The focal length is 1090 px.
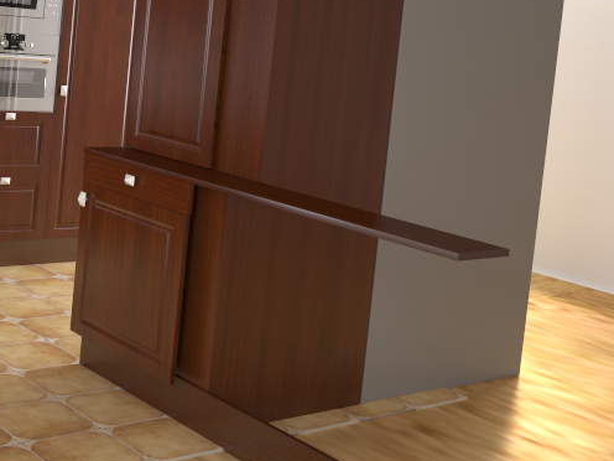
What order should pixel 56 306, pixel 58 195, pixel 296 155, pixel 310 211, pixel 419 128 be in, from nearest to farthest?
pixel 310 211
pixel 296 155
pixel 419 128
pixel 56 306
pixel 58 195

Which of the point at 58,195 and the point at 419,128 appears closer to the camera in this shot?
the point at 419,128

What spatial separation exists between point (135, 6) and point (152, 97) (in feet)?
5.97

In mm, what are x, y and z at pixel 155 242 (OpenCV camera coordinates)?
(-490, 39, 3538)

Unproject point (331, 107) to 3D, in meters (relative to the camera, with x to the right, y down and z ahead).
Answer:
(0.08, -0.40, 3.59)

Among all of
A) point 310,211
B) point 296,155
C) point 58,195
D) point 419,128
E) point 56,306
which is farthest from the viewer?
point 58,195

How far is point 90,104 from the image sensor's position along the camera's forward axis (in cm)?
539

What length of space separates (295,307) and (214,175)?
0.53 metres

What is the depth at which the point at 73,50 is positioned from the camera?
5.26m

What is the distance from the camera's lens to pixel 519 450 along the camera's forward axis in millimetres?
3766

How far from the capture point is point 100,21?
210 inches

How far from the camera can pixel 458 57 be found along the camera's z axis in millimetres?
3974

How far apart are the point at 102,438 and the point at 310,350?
0.77m

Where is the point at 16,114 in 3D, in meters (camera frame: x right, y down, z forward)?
(-1.39, -0.55, 5.12)

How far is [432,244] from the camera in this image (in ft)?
8.90

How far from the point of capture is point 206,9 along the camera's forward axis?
3.56m

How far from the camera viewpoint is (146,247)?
3574 mm

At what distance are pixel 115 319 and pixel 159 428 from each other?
43 centimetres

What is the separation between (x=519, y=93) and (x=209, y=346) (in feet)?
5.34

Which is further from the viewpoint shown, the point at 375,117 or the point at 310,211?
the point at 375,117

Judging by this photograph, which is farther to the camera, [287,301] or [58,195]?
[58,195]

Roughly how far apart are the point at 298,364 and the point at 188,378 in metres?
0.39

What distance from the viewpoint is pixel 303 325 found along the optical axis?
146 inches
